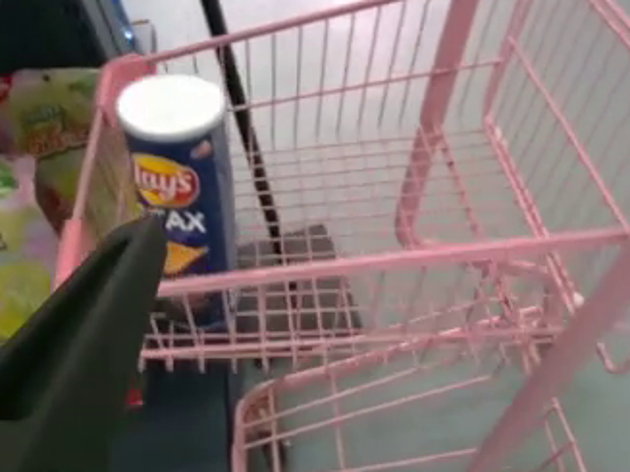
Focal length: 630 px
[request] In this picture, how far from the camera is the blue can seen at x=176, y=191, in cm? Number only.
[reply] 43
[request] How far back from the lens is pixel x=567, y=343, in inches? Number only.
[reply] 18
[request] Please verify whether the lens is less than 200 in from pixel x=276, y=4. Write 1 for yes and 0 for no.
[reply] 1
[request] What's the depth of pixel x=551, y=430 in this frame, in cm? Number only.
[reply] 108
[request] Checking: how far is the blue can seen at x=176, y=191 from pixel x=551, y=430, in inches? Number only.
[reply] 36
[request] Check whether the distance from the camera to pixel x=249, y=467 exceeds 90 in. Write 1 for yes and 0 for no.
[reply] 0
